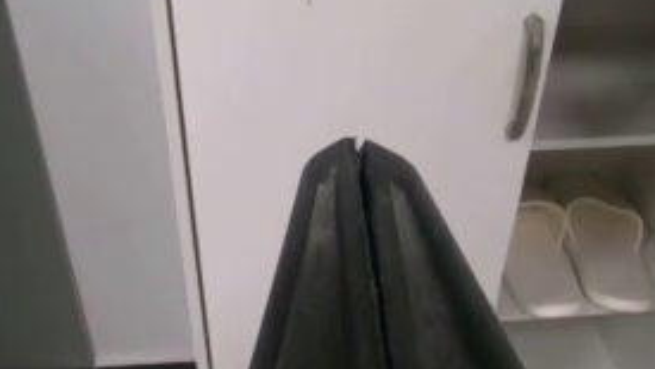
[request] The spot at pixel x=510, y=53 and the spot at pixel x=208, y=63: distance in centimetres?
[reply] Roughly 19.8 cm in a straight line.
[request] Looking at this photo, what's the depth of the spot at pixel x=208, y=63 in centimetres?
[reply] About 49.6 cm from the camera.
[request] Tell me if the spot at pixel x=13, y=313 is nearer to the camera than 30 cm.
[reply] No
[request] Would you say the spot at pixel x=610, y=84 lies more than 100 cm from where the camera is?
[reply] No
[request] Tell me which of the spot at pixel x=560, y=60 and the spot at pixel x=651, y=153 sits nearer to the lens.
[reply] The spot at pixel x=560, y=60, it seems.
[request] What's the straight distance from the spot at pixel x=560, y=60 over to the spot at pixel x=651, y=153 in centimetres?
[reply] roughly 19.7 cm
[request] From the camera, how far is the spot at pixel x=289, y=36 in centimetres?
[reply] Approximately 49.2 cm.
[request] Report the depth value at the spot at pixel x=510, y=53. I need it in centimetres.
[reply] The depth is 51.8 cm.
